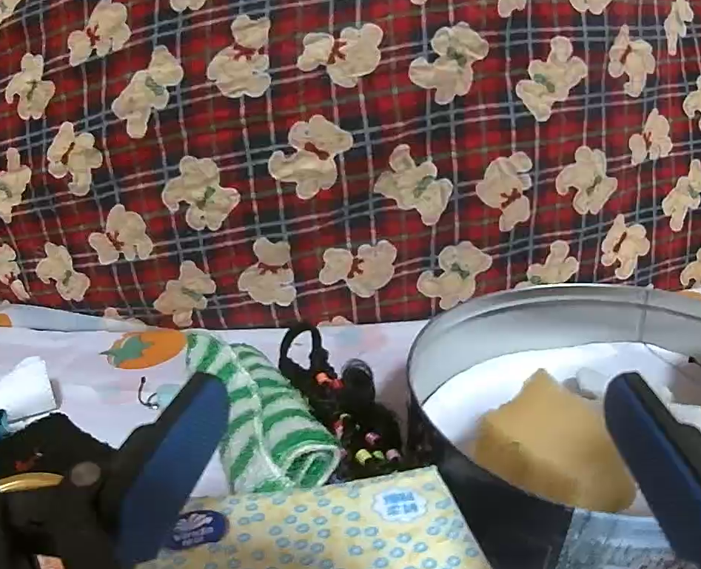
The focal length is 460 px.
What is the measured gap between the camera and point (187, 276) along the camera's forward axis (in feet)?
1.43

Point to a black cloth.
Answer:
(39,440)

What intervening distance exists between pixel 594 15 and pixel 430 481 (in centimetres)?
43.4

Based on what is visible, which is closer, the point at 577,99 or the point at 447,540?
the point at 447,540

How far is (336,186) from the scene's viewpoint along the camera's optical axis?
400 mm

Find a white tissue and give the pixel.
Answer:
(20, 386)

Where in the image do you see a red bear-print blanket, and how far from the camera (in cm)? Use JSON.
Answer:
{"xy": [316, 38], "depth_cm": 35.5}

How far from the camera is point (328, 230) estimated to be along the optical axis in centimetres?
42.2

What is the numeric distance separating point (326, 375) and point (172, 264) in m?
0.22

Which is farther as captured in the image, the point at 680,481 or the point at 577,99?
the point at 577,99

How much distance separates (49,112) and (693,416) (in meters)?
0.59

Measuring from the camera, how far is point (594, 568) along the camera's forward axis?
0.431 feet

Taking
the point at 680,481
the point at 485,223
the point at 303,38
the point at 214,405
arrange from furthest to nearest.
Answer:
the point at 485,223 → the point at 303,38 → the point at 214,405 → the point at 680,481

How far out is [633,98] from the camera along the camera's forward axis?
0.38 m

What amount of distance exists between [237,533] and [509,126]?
1.280ft

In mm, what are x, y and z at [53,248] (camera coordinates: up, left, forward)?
(32, 333, 424)

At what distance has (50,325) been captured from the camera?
1.527 feet

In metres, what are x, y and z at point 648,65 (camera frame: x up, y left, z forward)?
(0.233, -0.313, 0.364)

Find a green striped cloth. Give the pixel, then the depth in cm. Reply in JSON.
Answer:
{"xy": [272, 419], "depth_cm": 23.7}

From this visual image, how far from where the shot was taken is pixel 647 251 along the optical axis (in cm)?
44.8

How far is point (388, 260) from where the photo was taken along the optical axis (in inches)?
17.32

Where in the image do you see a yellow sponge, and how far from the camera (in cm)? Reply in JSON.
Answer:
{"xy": [549, 444], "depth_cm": 18.4}

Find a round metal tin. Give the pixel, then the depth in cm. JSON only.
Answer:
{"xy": [577, 312], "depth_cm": 35.5}
